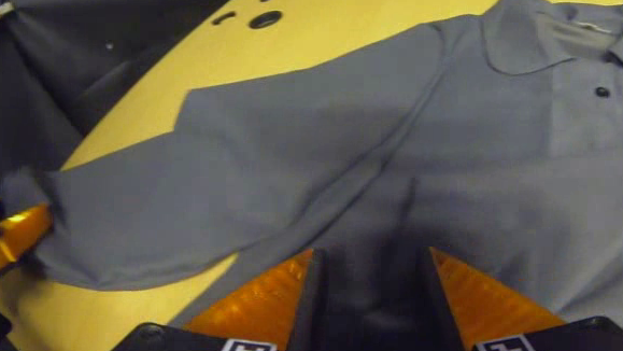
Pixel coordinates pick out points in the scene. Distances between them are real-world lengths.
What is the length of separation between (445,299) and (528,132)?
0.19 metres

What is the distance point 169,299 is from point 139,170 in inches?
5.93

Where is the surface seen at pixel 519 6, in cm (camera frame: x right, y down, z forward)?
(23.5, -21.0, 29.5)

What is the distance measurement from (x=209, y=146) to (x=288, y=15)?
10.84 inches

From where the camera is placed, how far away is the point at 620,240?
0.15 m

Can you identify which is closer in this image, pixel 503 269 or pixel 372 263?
pixel 503 269

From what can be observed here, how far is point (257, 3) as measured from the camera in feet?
1.66

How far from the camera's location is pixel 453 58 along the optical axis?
0.30 metres

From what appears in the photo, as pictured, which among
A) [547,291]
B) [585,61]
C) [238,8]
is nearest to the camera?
[547,291]

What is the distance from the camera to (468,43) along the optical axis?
307 millimetres

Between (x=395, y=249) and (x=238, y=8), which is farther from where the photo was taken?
(x=238, y=8)

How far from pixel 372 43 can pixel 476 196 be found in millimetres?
230

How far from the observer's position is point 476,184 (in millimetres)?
216

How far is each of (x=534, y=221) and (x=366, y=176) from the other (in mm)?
121

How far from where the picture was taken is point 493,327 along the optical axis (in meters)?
0.08

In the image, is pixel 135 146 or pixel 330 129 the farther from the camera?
pixel 135 146

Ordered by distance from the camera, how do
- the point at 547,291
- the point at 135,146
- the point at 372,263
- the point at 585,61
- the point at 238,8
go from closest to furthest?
the point at 547,291, the point at 372,263, the point at 585,61, the point at 135,146, the point at 238,8

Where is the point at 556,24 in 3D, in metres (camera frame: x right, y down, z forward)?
(0.262, -0.174, 0.266)

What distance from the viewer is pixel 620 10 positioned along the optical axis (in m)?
0.23

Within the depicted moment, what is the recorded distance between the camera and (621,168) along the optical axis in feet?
0.57

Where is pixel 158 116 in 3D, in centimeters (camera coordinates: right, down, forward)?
(-19.3, -7.3, 39.7)

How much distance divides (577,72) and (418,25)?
0.634ft

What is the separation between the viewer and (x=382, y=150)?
0.840 ft
